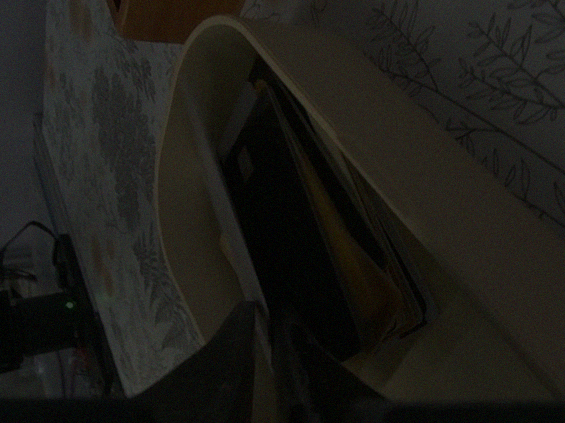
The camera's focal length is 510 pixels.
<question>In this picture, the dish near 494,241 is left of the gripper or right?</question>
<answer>Right</answer>
